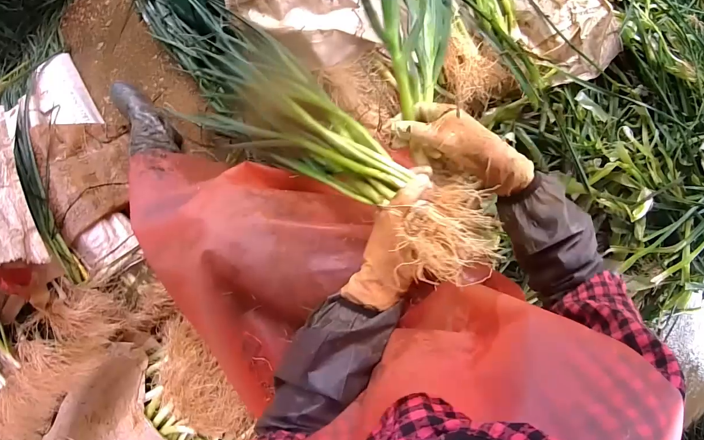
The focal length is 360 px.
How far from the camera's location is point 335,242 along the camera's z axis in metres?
0.415

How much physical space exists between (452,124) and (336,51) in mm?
251

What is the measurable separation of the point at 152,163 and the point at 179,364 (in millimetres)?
349

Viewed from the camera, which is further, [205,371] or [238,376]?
[205,371]

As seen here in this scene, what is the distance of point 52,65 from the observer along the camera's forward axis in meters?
0.657

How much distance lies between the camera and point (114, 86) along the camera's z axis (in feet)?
2.148

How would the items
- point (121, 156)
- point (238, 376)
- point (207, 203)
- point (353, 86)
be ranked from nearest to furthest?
point (207, 203) → point (238, 376) → point (353, 86) → point (121, 156)

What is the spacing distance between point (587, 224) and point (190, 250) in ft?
1.535

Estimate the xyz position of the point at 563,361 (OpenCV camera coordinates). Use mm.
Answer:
(157, 104, 211)

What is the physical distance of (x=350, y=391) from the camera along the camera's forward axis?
0.341 metres

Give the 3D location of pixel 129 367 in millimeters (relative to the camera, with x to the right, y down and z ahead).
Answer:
(-435, 295, 555)

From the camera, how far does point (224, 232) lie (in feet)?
1.210

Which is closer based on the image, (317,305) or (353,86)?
(317,305)

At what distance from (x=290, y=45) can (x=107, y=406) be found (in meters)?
0.794

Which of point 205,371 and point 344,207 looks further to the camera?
point 205,371

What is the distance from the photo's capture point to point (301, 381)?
13.29 inches

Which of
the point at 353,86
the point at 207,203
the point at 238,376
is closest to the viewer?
the point at 207,203

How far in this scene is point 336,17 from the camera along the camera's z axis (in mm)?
476

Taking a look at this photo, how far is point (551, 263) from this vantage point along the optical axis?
1.192 feet

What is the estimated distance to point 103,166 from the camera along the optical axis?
25.19 inches

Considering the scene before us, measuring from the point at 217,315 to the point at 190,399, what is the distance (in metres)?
0.214

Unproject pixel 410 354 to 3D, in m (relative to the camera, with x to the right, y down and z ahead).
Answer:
(0.052, 0.116, 0.290)

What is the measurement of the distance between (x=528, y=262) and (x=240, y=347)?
0.376 metres
